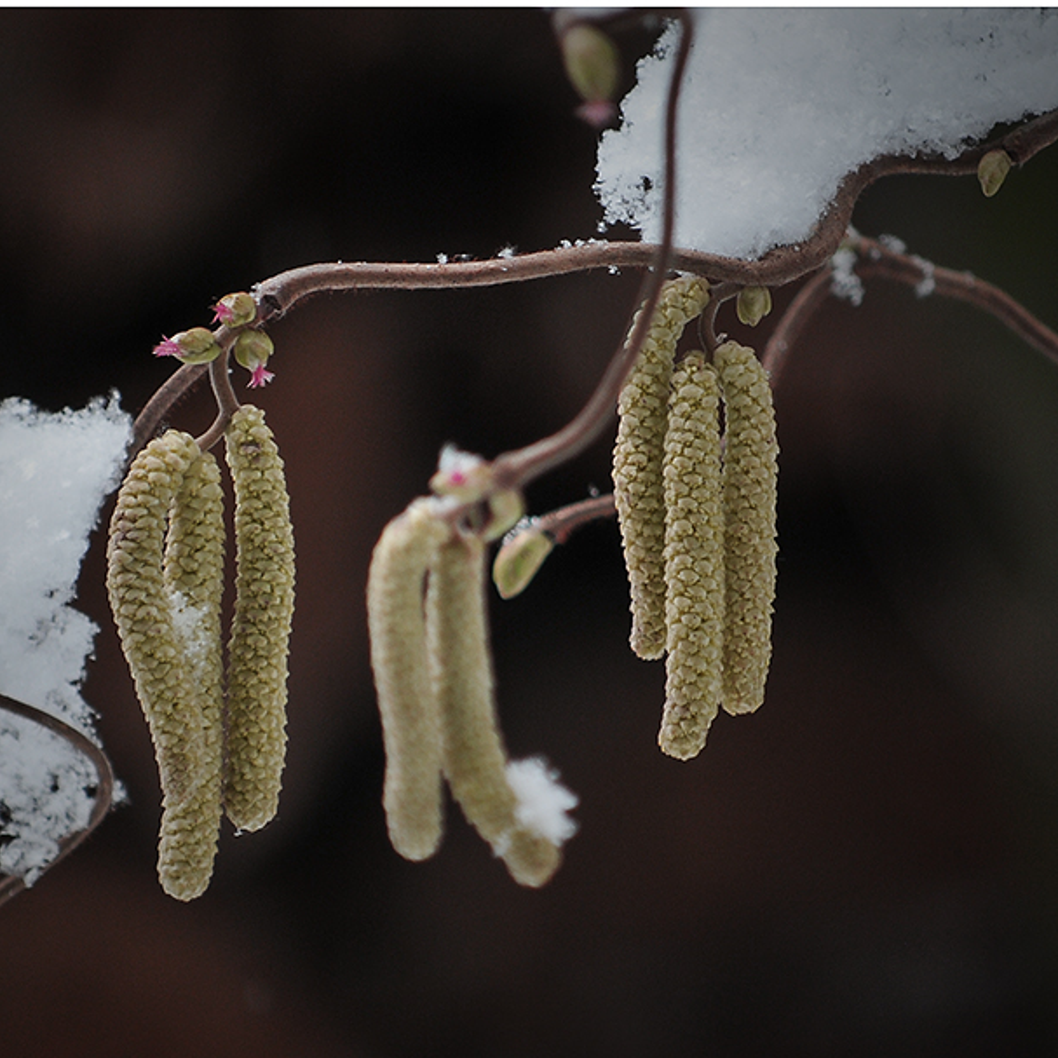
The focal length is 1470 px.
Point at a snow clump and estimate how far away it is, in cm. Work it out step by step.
Position in the image: (18, 610)
Endpoints: (11, 872), (25, 401)
Apparent size = sqrt((25 - 11)^2 + (872 - 401)^2) = 471 px
Physical size: about 4.7 cm
Depth = focal length * physical size / apparent size = 1470 * 4.7 / 471 = 14.7 cm
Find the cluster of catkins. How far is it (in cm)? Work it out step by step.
Position in the image: (187, 621)
Endpoints: (204, 889), (232, 415)
Apparent size = sqrt((232 - 204)^2 + (889 - 415)^2) = 475 px
Physical size: about 4.3 cm
Depth = focal length * physical size / apparent size = 1470 * 4.3 / 475 = 13.3 cm
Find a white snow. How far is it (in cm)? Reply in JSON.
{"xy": [832, 108], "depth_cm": 14.8}
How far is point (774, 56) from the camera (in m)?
0.15
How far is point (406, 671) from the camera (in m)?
0.11
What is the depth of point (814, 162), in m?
0.14
